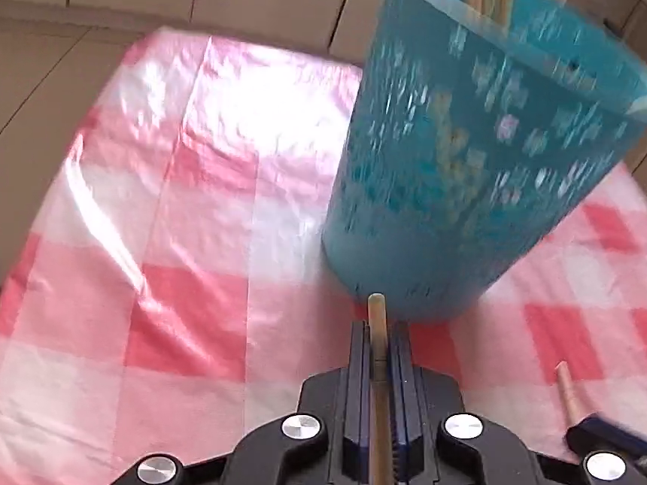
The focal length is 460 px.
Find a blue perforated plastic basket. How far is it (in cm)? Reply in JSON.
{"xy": [481, 131], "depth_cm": 15.0}
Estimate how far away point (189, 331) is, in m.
0.196
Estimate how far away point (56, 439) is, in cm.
13.8
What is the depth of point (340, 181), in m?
0.226
